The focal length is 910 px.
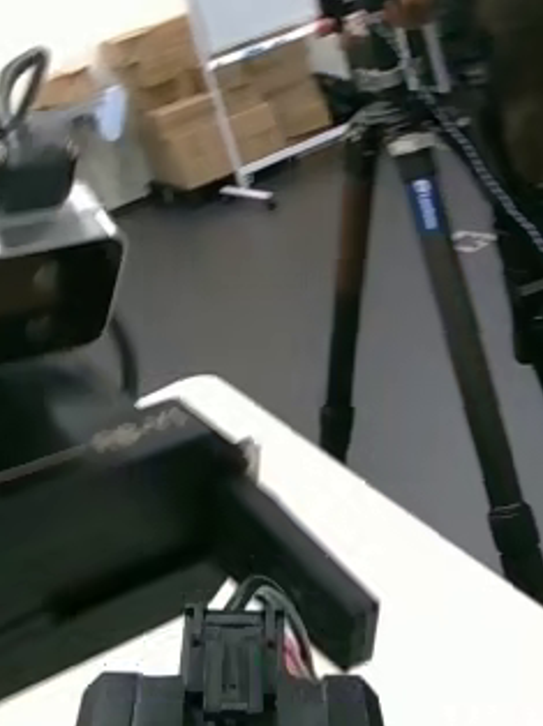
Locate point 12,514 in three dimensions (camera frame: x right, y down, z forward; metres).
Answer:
(-0.065, 0.038, 0.233)

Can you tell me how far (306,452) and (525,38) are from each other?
0.69 m

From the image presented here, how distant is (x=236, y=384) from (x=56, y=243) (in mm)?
2874

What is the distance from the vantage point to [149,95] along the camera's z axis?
5.29 m

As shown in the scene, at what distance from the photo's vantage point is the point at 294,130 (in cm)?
534.9

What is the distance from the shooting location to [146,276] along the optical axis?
14.633 feet

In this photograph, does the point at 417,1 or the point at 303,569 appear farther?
the point at 417,1

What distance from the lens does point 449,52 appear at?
0.91 m

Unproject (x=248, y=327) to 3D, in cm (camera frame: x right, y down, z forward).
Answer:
(-9.0, -14.5, 350.5)

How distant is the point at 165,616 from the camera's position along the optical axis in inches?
11.14

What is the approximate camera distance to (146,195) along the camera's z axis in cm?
567.3

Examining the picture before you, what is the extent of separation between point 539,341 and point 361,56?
39.5cm

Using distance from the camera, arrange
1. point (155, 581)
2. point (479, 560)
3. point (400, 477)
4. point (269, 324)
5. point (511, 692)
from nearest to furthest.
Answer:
point (155, 581)
point (511, 692)
point (479, 560)
point (400, 477)
point (269, 324)

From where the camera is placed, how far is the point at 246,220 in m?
4.84

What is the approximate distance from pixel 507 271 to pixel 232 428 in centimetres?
37.0

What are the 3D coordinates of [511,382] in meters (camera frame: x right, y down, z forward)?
(0.666, 0.048, 2.569)

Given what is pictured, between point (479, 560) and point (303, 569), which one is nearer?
point (303, 569)

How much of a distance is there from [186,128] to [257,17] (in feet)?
2.54

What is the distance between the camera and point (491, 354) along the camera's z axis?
2799 millimetres

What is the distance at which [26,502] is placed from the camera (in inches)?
9.20

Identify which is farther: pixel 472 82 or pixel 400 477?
pixel 400 477

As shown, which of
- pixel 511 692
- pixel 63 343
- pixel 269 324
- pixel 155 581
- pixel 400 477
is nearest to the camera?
pixel 63 343

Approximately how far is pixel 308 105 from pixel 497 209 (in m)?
4.60
